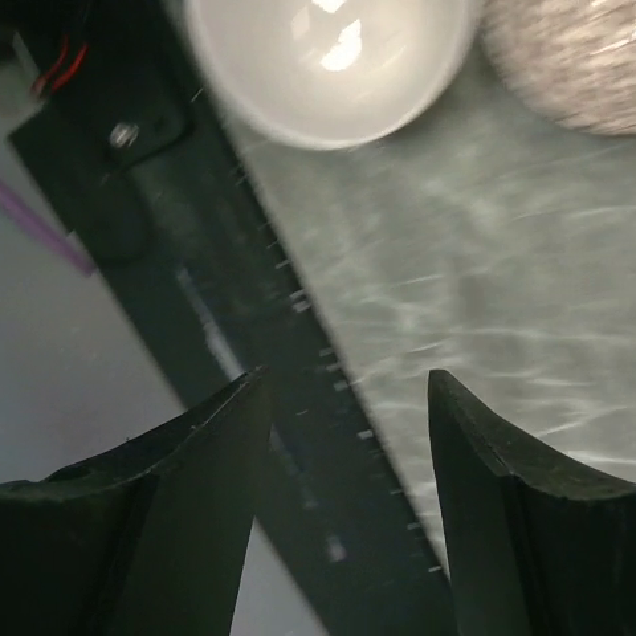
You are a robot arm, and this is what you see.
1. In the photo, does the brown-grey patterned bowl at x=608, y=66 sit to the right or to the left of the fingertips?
right
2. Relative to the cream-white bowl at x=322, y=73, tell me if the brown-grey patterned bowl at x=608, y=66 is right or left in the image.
right
